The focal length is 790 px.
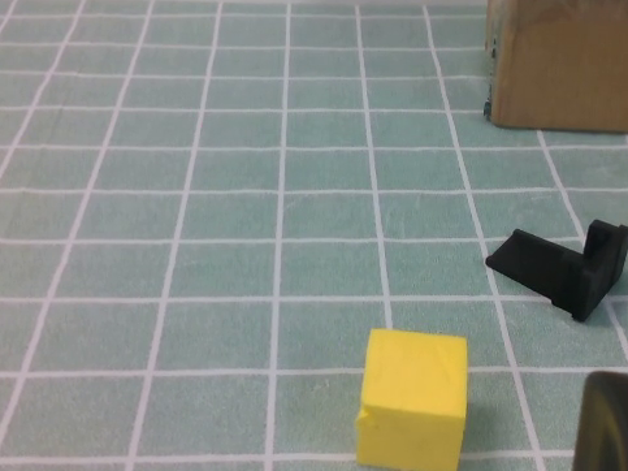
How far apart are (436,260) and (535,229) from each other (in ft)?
0.18

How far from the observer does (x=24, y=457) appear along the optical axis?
28.2 cm

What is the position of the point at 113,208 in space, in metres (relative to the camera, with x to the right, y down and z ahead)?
(-0.098, -0.013, 0.394)

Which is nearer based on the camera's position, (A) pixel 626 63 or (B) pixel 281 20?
(A) pixel 626 63

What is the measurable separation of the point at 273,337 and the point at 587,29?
226 mm

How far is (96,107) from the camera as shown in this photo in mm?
469

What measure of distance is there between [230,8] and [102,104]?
148 mm

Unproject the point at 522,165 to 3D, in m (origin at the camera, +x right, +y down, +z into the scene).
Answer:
(0.111, -0.037, 0.419)

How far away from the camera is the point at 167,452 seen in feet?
0.92

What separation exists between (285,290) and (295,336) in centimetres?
2.8

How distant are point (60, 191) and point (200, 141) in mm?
80

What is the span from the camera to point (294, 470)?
0.27 m

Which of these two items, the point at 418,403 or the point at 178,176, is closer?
the point at 418,403

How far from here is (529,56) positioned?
0.41m

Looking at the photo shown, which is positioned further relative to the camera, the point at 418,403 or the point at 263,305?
the point at 263,305

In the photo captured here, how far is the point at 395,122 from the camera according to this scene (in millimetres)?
454

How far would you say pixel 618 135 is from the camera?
1.438 ft

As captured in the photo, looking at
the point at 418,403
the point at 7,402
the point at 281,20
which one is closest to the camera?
the point at 418,403

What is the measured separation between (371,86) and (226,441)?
270 mm

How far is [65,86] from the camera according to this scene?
489 mm

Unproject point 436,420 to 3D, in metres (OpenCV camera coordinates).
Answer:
(0.039, 0.060, 0.251)

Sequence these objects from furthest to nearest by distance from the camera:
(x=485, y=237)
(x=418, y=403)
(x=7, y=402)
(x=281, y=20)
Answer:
(x=281, y=20)
(x=485, y=237)
(x=7, y=402)
(x=418, y=403)

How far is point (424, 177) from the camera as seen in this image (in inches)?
16.19
